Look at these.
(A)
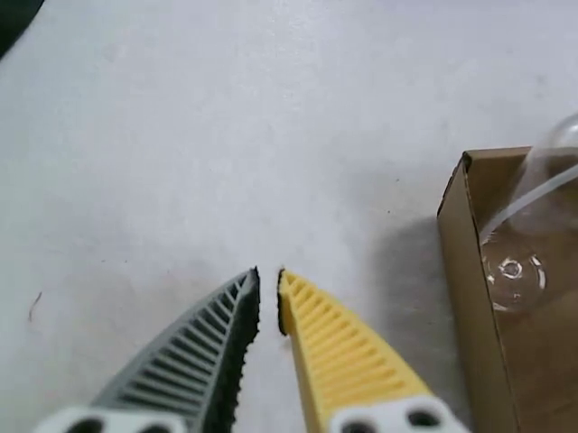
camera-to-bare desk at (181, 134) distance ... 253 millimetres.
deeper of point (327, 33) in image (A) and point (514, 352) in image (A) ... Point (327, 33) in image (A).
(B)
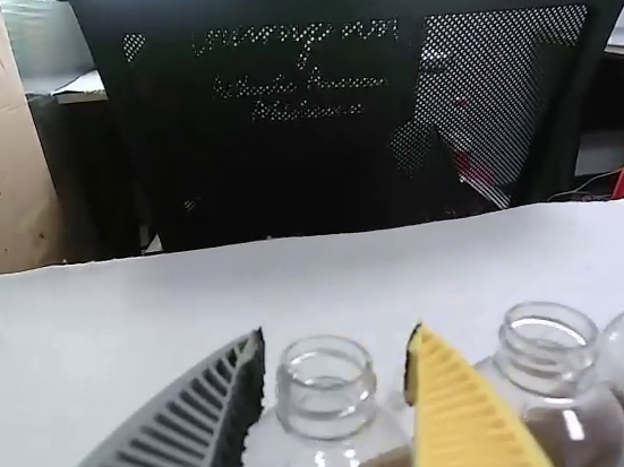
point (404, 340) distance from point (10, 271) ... 1010 millimetres.
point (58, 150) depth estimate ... 1328 millimetres.
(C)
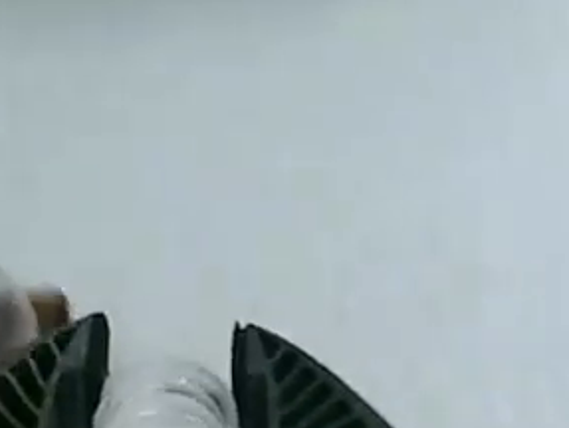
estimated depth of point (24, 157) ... 347 millimetres.
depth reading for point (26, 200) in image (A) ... 235 millimetres.
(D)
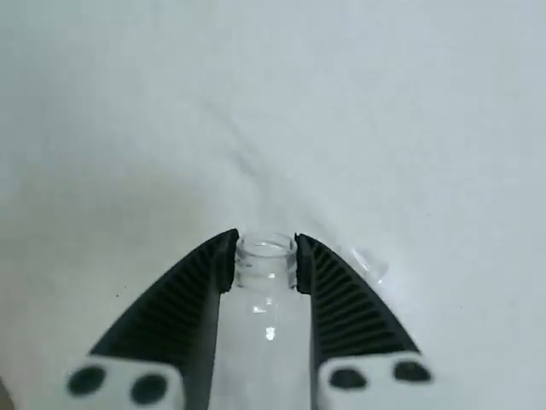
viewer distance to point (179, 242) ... 204 millimetres.
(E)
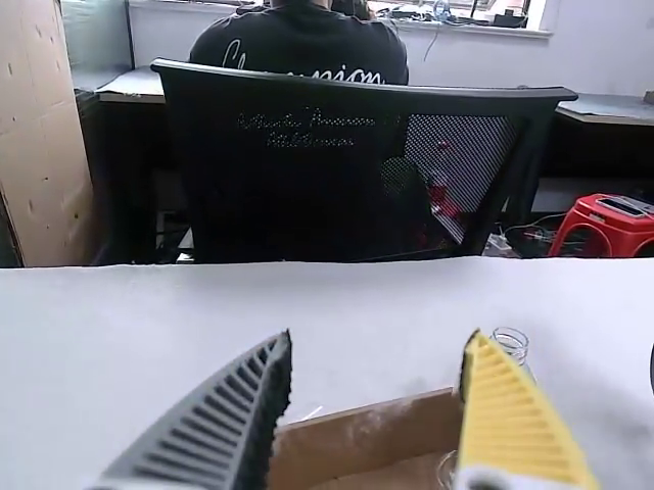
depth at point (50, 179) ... 1103 millimetres.
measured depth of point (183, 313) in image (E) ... 430 millimetres.
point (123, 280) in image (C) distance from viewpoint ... 319 millimetres.
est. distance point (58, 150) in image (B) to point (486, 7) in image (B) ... 1213 millimetres.
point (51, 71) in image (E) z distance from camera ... 1089 millimetres.
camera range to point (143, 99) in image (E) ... 1396 millimetres.
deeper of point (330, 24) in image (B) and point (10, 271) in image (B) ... Point (10, 271) in image (B).
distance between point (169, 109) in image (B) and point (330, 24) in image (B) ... 170 millimetres.
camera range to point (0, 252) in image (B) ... 1017 millimetres.
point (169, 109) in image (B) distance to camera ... 483 millimetres.
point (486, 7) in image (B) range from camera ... 417 millimetres.
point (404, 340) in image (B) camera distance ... 297 millimetres.
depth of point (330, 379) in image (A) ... 87 millimetres.
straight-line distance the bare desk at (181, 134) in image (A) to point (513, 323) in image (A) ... 205 millimetres.
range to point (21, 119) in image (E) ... 969 millimetres.
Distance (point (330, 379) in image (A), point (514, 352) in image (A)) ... 126 millimetres.
